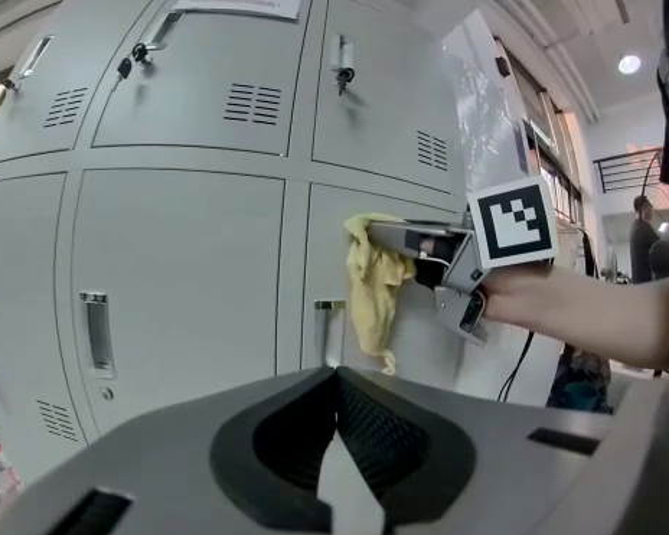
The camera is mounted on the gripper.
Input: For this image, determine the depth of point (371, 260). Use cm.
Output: 27
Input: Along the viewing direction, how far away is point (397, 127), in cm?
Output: 31
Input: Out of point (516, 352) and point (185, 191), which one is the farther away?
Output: point (516, 352)
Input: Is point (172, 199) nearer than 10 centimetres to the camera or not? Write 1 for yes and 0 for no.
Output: 0
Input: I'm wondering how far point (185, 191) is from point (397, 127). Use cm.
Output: 32
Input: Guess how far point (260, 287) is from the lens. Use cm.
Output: 24
